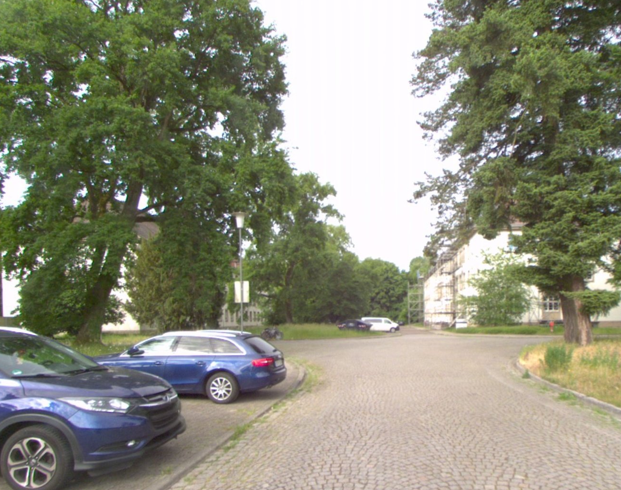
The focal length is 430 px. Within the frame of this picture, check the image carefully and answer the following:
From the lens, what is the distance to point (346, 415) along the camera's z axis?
7.48m

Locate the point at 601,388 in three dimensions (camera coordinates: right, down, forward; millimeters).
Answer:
(6125, 2917, 7967)

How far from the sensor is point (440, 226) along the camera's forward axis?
789 inches

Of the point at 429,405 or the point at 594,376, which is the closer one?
the point at 429,405

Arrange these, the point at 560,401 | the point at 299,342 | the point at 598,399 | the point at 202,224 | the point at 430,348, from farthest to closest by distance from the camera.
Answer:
the point at 299,342 → the point at 202,224 → the point at 430,348 → the point at 560,401 → the point at 598,399

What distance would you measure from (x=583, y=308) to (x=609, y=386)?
759 centimetres

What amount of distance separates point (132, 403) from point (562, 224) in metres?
14.1

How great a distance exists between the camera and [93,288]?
22903 mm

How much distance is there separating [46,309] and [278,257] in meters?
32.7

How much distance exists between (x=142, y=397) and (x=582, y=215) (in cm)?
1455

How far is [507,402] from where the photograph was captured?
26.4 feet

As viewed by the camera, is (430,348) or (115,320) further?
(115,320)

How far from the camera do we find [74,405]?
14.3 ft

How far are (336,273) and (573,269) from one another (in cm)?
5917

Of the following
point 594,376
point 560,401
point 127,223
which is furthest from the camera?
point 127,223

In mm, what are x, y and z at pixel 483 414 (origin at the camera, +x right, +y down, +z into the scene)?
(3077, 2960, 6937)

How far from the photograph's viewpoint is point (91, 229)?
76.8 ft

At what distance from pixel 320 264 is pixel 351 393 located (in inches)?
1927

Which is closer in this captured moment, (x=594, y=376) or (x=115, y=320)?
(x=594, y=376)

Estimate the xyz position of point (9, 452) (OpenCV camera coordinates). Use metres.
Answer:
(-2.86, 2.02, 4.36)

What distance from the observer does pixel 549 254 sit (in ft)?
46.7

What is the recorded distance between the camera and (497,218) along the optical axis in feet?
54.3

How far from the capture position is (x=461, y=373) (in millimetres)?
12379
